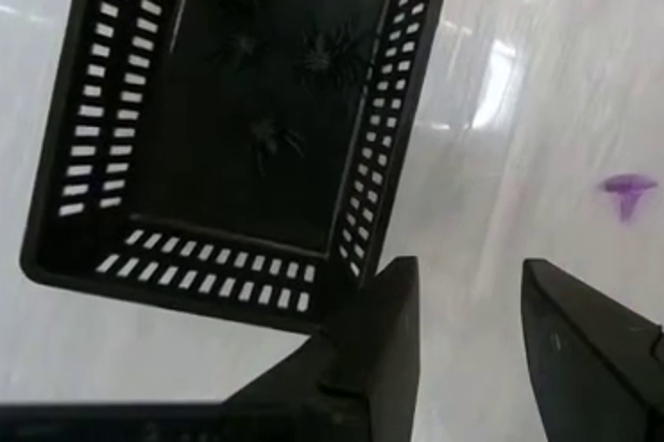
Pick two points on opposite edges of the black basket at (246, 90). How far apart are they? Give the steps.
Physical size: about 11.2 cm
Edge pixels: (64, 44), (412, 115)
Size in the image = sqrt((412 - 64)^2 + (115 - 44)^2) = 355 px
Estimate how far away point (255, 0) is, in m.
0.232
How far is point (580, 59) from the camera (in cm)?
25.8
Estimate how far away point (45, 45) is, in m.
0.229
